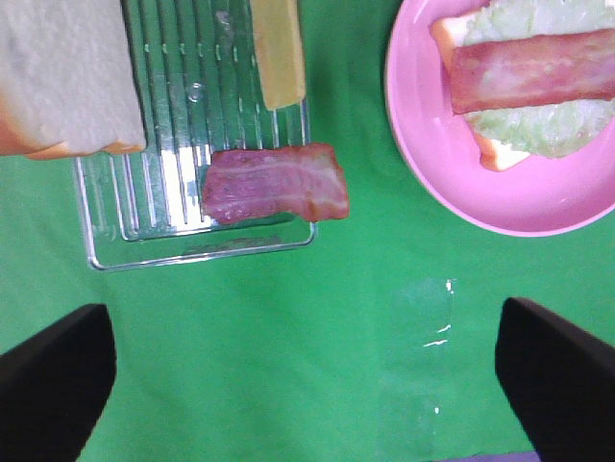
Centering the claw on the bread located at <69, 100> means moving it 4 inches to the left and 2 inches up.
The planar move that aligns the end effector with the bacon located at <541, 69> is 6 inches to the right and 2 inches up.
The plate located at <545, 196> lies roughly 11 inches from the fingertips.
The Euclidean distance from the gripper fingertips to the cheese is 8 inches.
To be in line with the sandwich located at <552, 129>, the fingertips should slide 7 inches to the right.
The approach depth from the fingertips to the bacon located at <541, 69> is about 8 inches.
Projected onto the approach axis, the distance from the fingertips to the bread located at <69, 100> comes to 5 inches.
